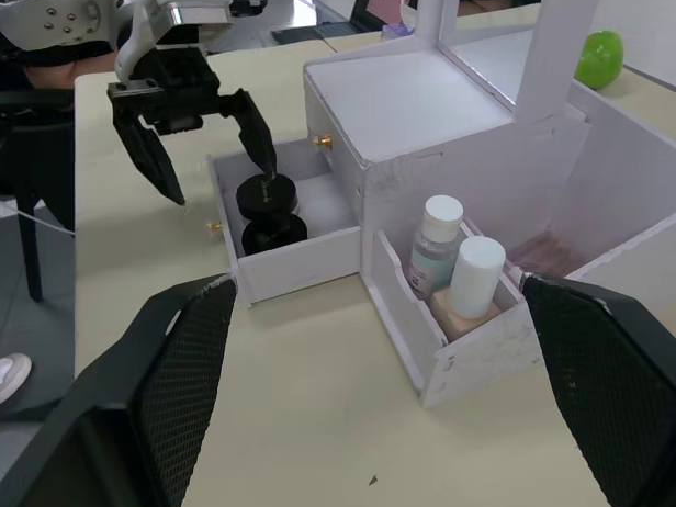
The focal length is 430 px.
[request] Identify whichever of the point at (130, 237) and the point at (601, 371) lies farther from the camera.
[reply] Measured from the camera, the farther of the point at (130, 237) and the point at (601, 371) is the point at (130, 237).
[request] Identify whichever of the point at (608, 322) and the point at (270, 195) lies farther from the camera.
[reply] Measured from the camera, the farther of the point at (608, 322) and the point at (270, 195) is the point at (270, 195).
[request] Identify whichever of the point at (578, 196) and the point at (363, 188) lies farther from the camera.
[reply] Measured from the camera, the farther of the point at (578, 196) and the point at (363, 188) is the point at (578, 196).
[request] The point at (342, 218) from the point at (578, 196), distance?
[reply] A straight line from the point at (342, 218) to the point at (578, 196) would be 19.6 cm long.
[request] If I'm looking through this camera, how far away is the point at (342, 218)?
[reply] The camera sees the point at (342, 218) at a depth of 39.2 cm.
